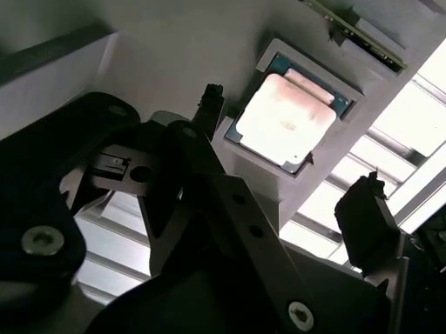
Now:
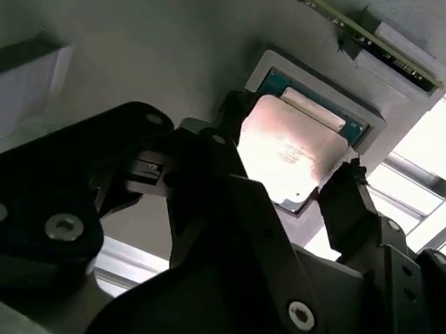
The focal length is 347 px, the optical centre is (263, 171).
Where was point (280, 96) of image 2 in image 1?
[283, 75]
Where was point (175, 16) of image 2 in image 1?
[202, 10]
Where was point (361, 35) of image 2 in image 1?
[346, 27]
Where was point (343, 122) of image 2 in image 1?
[332, 97]
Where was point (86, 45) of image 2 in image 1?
[130, 32]
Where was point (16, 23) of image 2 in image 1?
[76, 14]
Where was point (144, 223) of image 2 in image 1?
hidden
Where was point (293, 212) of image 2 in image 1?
[291, 173]
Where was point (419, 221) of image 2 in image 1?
[396, 187]
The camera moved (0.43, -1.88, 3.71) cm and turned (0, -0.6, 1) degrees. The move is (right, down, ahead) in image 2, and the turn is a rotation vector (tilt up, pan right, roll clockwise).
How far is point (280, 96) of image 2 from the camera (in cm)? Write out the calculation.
Same point in image 1: (283, 75)
Lens distortion: small
Without the rotation = (283, 75) rotated by (0, 0.6, -1) degrees = (285, 75)
Disparity in y = 75 − 96 = -21 px
Pixels from centre = 75 − 171 = -96 px
Depth = (focal length × move down − pixels from centre × move ahead) ÷ disparity = (347 × (-1.88) − (-96) × 3.71) ÷ (-21) = (-652.36 − (-356.16)) ÷ (-21) = -296.2 ÷ (-21) = 14.1 cm
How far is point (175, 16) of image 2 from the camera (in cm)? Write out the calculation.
Same point in image 1: (202, 10)
Lens distortion: small
Without the rotation = (202, 10) rotated by (0, 0.6, -1) degrees = (203, 11)
Disparity in x = 203 − 175 = 28 px
Pixels from centre = 203 − 263 = -60 px
Depth = (focal length × move right − pixels from centre × move ahead) ÷ disparity = (347 × 0.43 − (-60) × 3.71) ÷ 28 = (149.21 − (-222.6)) ÷ 28 = 371.81 ÷ 28 = 13.3 cm
